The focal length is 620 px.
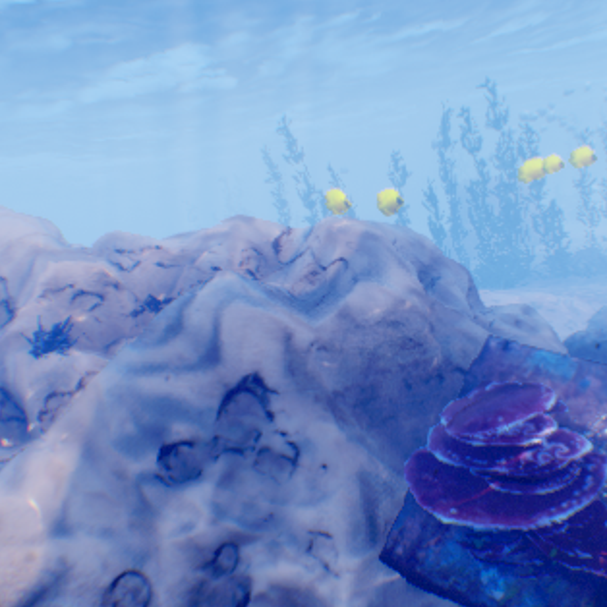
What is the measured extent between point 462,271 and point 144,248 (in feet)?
16.1

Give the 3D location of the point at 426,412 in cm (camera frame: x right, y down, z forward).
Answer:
(152, 131, 739)

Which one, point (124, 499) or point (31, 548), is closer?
point (31, 548)

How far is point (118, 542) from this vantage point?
5.42 meters

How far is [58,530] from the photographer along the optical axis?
5381mm

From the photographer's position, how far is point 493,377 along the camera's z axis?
245 inches

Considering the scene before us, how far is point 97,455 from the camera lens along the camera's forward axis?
5838mm

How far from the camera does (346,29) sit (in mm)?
29779

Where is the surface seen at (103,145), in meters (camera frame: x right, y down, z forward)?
(-16.24, -13.38, 54.51)

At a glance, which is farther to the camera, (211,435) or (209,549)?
(211,435)

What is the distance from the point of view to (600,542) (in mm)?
4961

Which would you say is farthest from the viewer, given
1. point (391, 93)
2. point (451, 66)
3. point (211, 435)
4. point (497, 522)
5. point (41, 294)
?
point (391, 93)

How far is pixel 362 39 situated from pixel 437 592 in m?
31.3

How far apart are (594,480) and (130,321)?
6.49 m

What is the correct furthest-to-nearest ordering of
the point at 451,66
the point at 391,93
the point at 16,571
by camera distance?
the point at 391,93
the point at 451,66
the point at 16,571

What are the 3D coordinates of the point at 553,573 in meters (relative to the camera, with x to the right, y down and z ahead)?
(2.15, 2.28, 5.09)

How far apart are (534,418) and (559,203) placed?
160 feet

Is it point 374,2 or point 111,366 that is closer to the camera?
point 111,366

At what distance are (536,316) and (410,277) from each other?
2630 mm

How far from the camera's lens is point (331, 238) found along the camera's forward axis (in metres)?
8.27

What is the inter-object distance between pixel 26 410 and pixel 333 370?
377 cm

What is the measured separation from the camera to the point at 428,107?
61.2 meters

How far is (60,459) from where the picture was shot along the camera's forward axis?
228 inches
